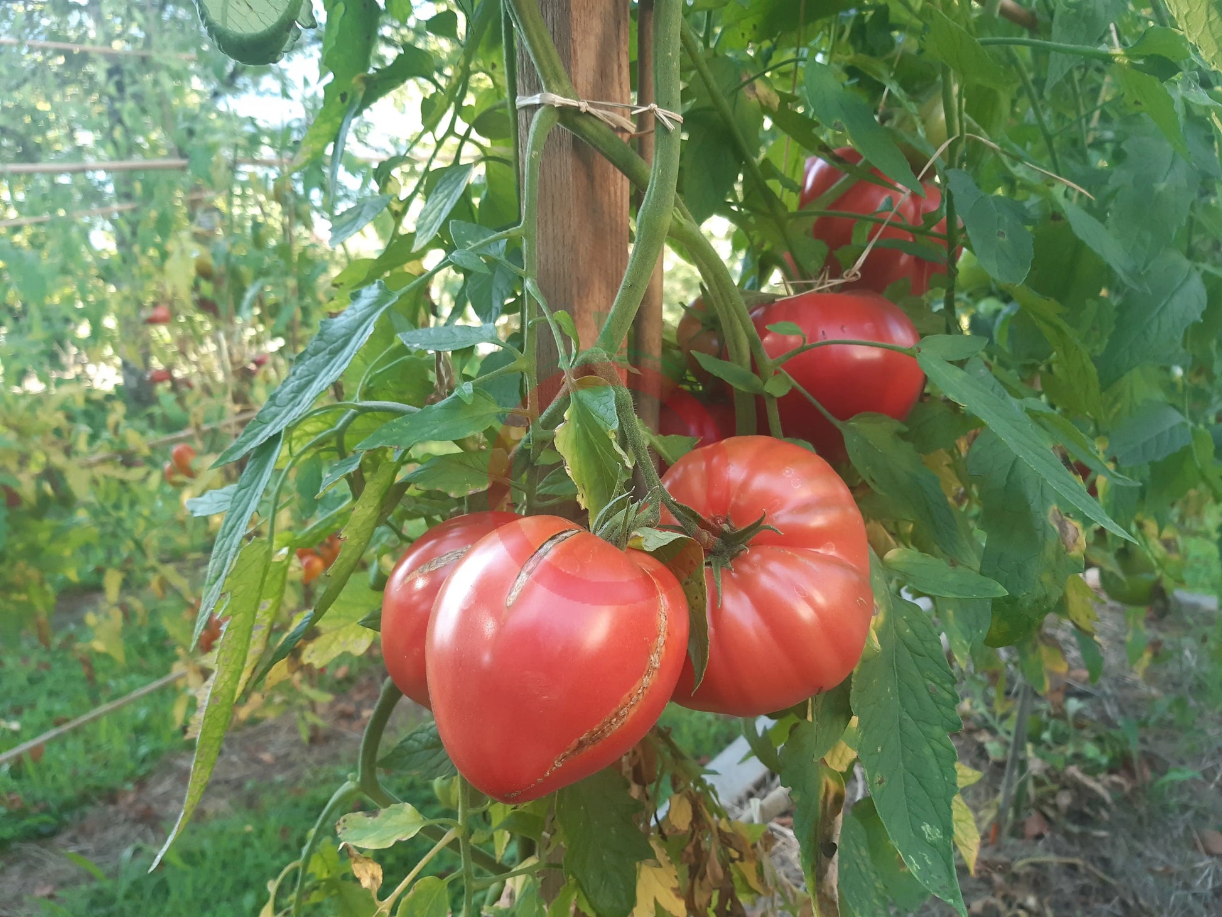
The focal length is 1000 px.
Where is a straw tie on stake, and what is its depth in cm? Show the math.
Location: (603, 110)
Opposite edges: (519, 98), (682, 121)
Apparent size = sqrt((682 - 519)^2 + (121 - 98)^2) = 165 px
True size ≈ 7.0 cm
Distance = focal length * true size / apparent size = 1000 * 7.0 / 165 = 42.4 cm
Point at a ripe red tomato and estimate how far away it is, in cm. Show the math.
Location: (551, 656)
Opposite edges: (473, 782), (617, 548)
Apparent size = sqrt((617 - 473)^2 + (782 - 548)^2) = 275 px
True size ≈ 9.1 cm
Distance = focal length * true size / apparent size = 1000 * 9.1 / 275 = 33.1 cm
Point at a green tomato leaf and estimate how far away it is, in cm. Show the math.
Location: (225, 678)
Opposite edges: (152, 870), (262, 541)
Apparent size = sqrt((262 - 152)^2 + (870 - 541)^2) = 347 px
True size ≈ 13.6 cm
Distance = focal length * true size / apparent size = 1000 * 13.6 / 347 = 39.2 cm
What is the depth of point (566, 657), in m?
0.325
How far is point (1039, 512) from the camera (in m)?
0.488
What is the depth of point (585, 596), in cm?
33.0
